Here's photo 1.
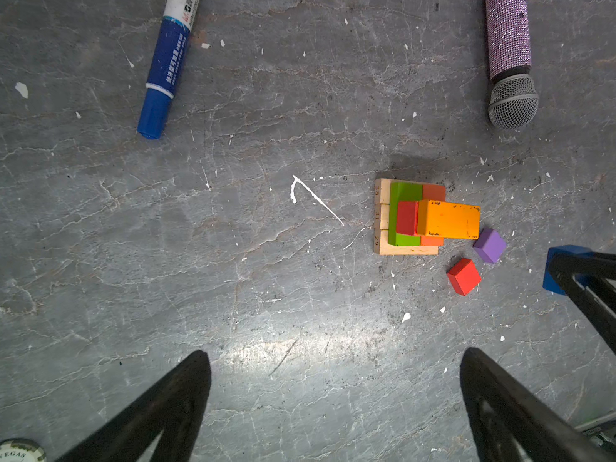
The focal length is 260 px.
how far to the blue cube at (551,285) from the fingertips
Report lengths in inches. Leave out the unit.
7.1

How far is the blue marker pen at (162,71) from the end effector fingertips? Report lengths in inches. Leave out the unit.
9.0

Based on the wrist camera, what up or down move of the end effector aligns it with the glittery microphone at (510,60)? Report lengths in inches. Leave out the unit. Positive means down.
-4.2

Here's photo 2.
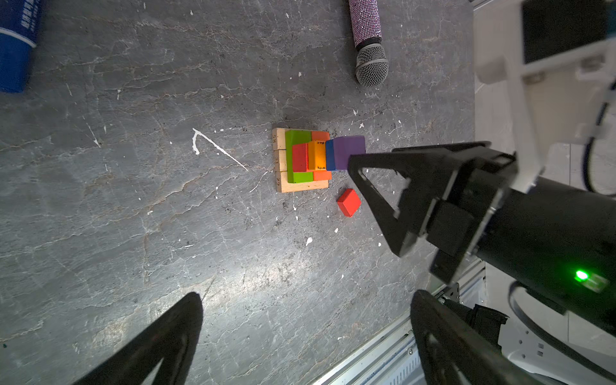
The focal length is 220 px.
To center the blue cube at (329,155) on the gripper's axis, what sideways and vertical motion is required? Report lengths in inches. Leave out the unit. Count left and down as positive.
-1.0, -0.5

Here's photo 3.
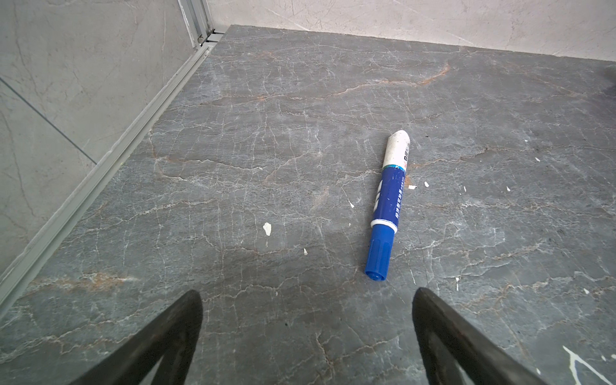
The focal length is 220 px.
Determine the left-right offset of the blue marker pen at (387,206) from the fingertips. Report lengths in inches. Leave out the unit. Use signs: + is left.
-2.4

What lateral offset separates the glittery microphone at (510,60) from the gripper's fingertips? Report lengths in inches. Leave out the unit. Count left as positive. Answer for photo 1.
-7.9

